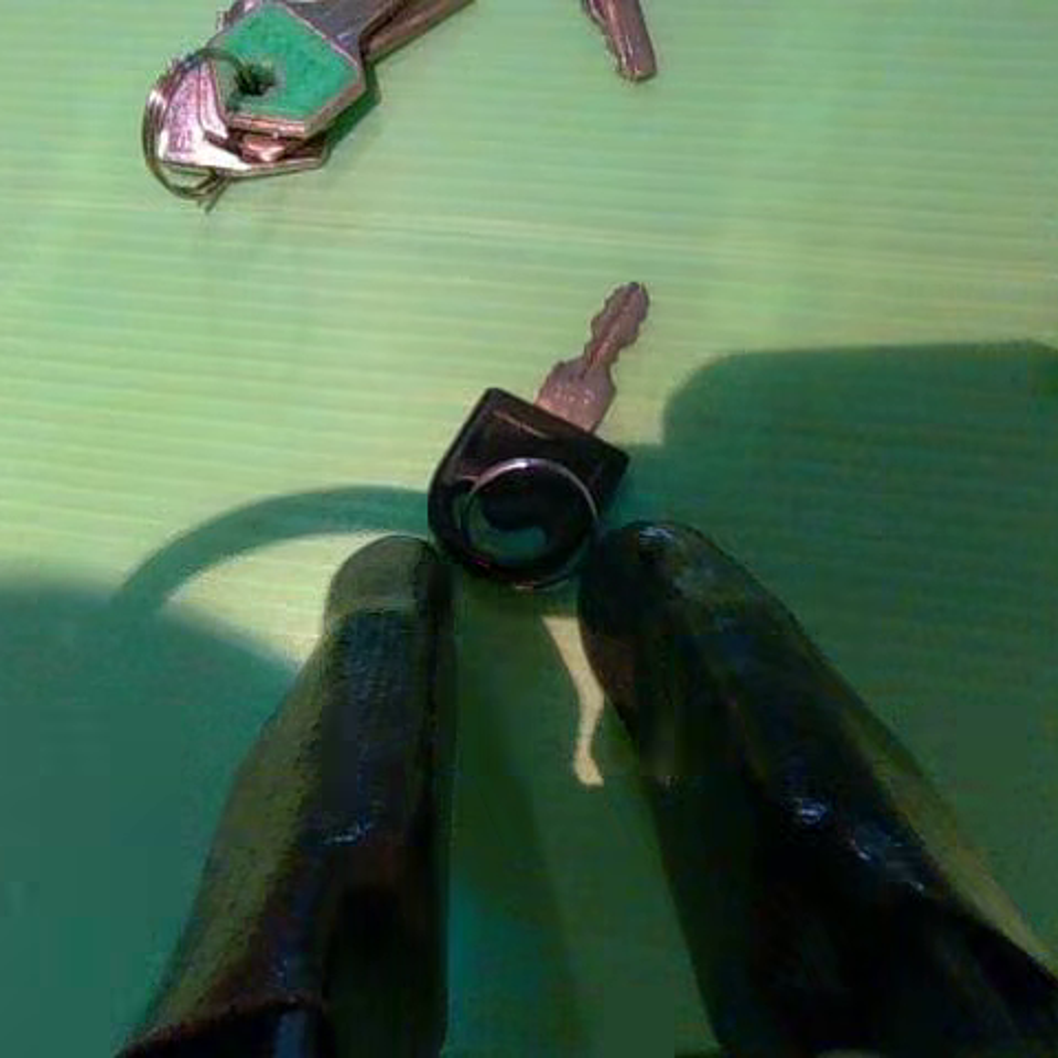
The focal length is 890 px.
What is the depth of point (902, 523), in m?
0.101
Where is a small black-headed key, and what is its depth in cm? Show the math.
Position in the image: (527, 492)
Edge pixels: (476, 569), (636, 282)
Apparent size = sqrt((636 - 476)**2 + (569 - 282)**2) = 329 px
Physical size ~ 4.1 cm
Distance from the camera = focal length * physical size / apparent size = 890 * 4.1 / 329 = 11.1 cm
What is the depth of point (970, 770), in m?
0.094
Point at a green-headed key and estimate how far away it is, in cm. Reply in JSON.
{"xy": [258, 76], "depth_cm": 12.0}
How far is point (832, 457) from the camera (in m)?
0.104
